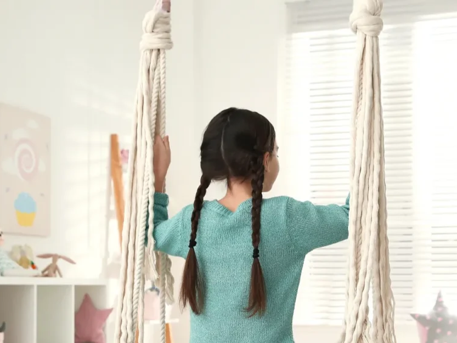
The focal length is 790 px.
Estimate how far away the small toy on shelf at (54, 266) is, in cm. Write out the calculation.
Endpoints: (36, 255), (75, 263)
Actual span ~ 21.9 cm
Span in pixels = sqrt((75 - 36)**2 + (263 - 255)**2) = 40 px
Depth = focal length * actual span / span in pixels = 790 * 21.9 / 40 = 432.5 cm
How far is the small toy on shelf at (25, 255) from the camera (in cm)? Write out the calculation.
Endpoints: (9, 255), (34, 255)
Actual span ~ 13.0 cm
Span in pixels = 34 - 9 = 25 px
Depth = focal length * actual span / span in pixels = 790 * 13.0 / 25 = 410.8 cm
